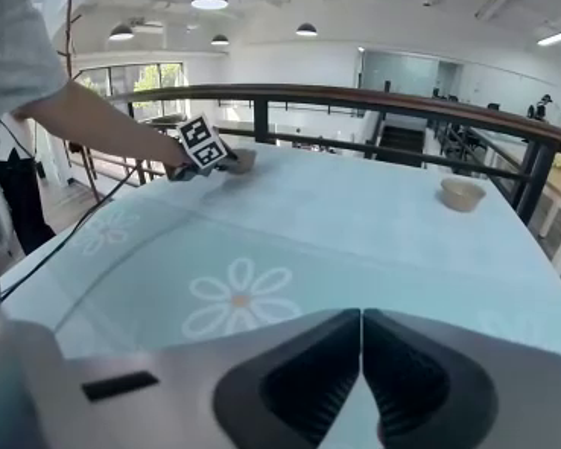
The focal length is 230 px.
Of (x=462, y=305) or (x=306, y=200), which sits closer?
(x=462, y=305)

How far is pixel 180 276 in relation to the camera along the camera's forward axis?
0.37 metres

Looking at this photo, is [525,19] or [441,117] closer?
[441,117]

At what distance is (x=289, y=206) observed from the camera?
1.700 ft

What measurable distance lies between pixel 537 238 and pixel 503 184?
120.6 centimetres

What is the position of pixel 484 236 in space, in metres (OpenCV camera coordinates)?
(0.411, 0.038, 0.353)

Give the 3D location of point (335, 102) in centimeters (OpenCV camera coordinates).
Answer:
(19.5, -48.6, 82.9)

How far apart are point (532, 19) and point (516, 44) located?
78.1 cm

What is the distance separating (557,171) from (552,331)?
136.9 centimetres

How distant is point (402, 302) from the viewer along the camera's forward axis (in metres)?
0.28

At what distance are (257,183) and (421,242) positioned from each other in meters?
0.43

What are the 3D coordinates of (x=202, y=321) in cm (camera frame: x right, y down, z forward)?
(-10.2, 12.2, 29.8)

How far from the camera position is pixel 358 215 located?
0.47 meters

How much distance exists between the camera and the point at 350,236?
0.41 metres

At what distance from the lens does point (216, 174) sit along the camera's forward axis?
692mm

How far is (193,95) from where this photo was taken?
47.18 inches

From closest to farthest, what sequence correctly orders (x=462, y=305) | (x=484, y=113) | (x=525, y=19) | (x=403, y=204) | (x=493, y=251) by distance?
1. (x=462, y=305)
2. (x=493, y=251)
3. (x=403, y=204)
4. (x=484, y=113)
5. (x=525, y=19)

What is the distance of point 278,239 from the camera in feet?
1.39

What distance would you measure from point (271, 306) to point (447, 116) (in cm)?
83.3

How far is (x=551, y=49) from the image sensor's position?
1.93 meters

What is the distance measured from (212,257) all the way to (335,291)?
20.8 centimetres

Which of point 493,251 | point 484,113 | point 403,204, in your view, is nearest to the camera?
point 493,251

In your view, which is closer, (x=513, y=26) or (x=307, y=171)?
(x=307, y=171)
